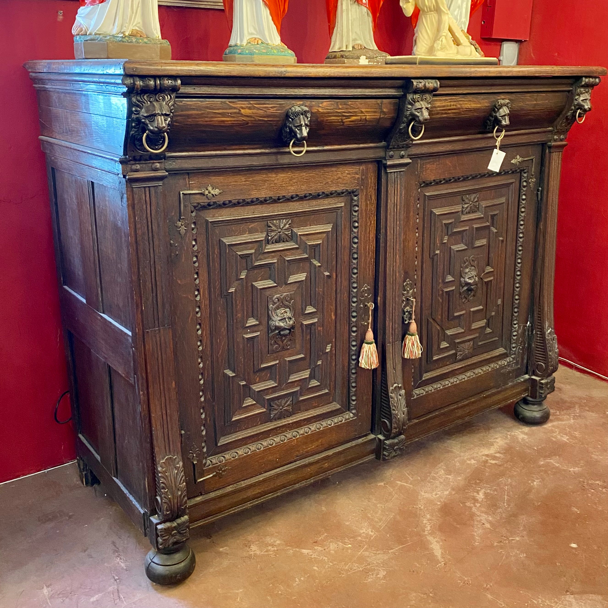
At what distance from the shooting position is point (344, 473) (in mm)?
2217

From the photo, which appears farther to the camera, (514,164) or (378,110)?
(514,164)

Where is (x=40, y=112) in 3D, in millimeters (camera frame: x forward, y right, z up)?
(1891, -730, 531)

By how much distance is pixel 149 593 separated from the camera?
1.71 metres

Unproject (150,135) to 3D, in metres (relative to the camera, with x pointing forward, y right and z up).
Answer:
(1.41, -0.32, 0.35)

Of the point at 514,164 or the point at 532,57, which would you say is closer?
the point at 514,164

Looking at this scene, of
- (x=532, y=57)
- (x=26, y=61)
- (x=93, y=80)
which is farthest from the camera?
(x=532, y=57)

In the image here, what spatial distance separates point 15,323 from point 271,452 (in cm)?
87

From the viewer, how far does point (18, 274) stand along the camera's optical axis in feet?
6.61

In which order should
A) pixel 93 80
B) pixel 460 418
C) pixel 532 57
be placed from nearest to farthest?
1. pixel 93 80
2. pixel 460 418
3. pixel 532 57

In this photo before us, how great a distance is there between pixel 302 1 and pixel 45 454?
5.65 ft

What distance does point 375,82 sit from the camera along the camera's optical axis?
1685 mm

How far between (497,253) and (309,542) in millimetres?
1090

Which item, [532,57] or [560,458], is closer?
[560,458]

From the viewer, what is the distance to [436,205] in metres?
2.02

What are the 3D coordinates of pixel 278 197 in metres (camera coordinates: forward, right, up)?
(1.70, -0.06, 0.26)

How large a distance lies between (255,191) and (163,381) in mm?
505

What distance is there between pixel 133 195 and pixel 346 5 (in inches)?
40.0

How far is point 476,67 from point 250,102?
2.32 ft

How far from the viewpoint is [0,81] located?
1.87 meters

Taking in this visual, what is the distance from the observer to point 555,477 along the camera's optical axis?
220 centimetres

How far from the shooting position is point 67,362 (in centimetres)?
206

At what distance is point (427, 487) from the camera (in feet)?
7.05
